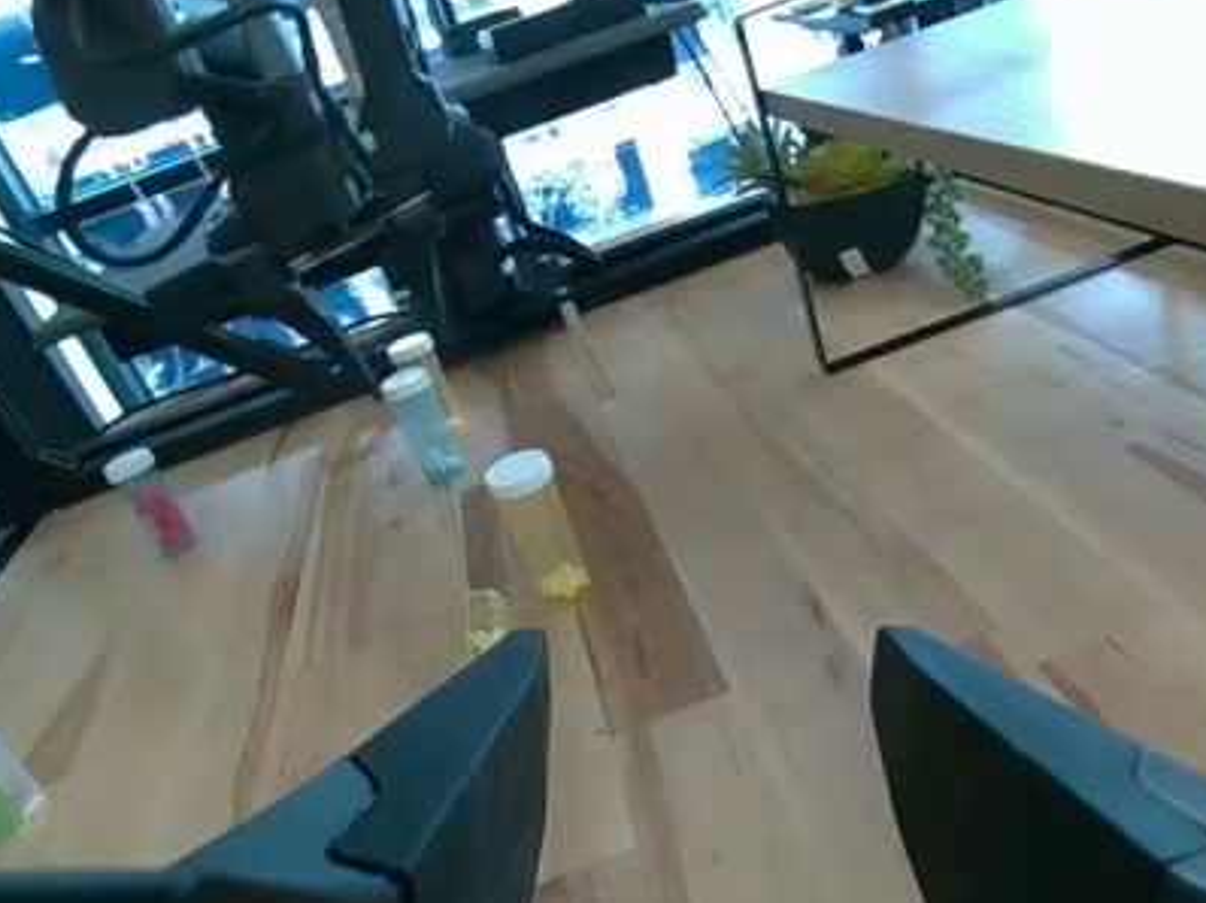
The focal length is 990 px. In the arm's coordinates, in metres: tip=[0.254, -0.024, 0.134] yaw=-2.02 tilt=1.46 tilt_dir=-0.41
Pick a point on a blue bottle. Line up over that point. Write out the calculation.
Blue bottle: pixel (410, 386)
Where the gripper would land: below the picture
Error right in the picture ≈ -0.161 m
Error up in the picture ≈ 0.404 m
Picture right, in the arm's axes = (cos(yaw), sin(yaw)) = (cos(-2.02), sin(-2.02)) = (-0.434, -0.901)
Picture up, in the arm's axes = (-sin(yaw), cos(yaw)) = (0.901, -0.434)
Move = error right * picture right + error up * picture up = -0.161 * (-0.434, -0.901) + 0.404 * (0.901, -0.434) = (0.434, -0.030) m
Goal = tip + move = (0.254, -0.024) + (0.434, -0.030) = (0.688, -0.054) m
Length of the move = sqrt(0.434^2 + (-0.030)^2) = 0.435 m
Already lined up (within 0.02 m)? 0.435 >= 0.02, so no
